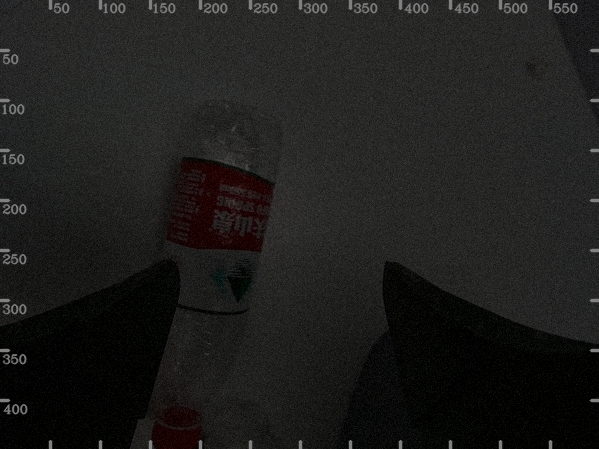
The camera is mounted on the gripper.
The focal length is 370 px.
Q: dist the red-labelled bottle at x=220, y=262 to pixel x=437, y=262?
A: It comes to 227 millimeters.
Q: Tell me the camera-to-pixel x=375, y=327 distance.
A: Maybe 333 millimeters.
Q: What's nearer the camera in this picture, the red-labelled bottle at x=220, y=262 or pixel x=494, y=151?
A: The red-labelled bottle at x=220, y=262 is closer.
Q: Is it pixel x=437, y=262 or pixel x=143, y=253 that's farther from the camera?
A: My answer is pixel x=437, y=262.
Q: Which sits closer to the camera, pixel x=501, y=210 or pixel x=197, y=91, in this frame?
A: Pixel x=197, y=91 is closest.
